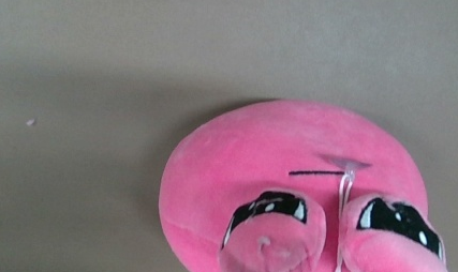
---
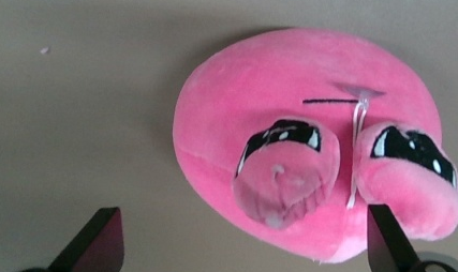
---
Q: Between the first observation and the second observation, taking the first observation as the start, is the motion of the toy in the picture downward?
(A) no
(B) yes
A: (A)
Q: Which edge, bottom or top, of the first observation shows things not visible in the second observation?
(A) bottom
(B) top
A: (B)
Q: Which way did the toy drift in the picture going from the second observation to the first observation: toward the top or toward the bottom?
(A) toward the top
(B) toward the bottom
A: (B)
